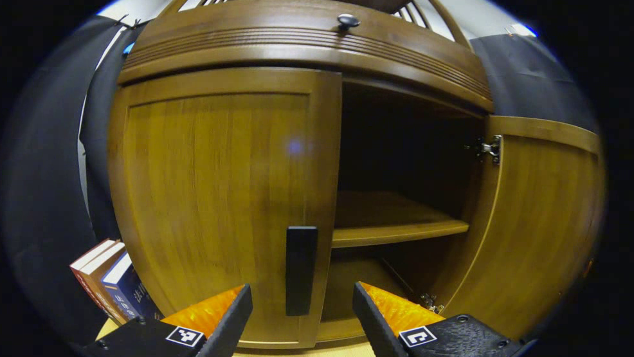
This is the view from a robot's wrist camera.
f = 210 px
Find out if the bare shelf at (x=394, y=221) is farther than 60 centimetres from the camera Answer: no
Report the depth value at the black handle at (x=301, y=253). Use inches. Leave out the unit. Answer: 8.0
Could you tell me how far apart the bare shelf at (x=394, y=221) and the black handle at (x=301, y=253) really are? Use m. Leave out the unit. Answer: 0.170
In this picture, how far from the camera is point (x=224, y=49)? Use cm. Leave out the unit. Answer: 15.9
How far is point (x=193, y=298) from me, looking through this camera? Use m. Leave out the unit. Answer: 0.213
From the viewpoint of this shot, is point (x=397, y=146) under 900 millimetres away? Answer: yes
